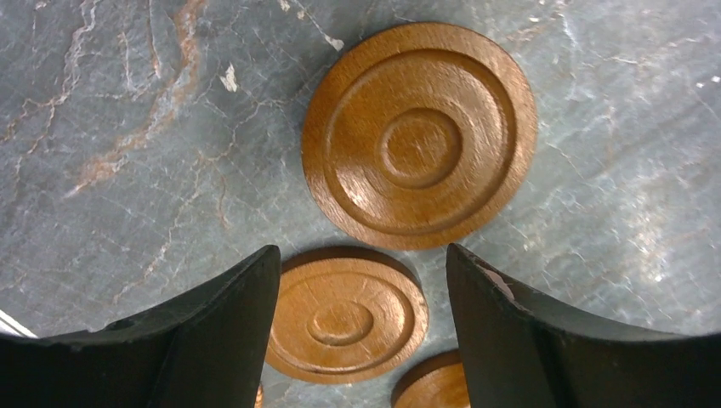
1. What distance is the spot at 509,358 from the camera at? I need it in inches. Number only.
3.3
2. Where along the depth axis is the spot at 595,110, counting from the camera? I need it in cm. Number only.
18.0
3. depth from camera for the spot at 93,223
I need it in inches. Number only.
7.3
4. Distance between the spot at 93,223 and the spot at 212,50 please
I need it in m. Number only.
0.110
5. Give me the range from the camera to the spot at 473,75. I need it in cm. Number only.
15.7
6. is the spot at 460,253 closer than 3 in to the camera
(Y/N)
N
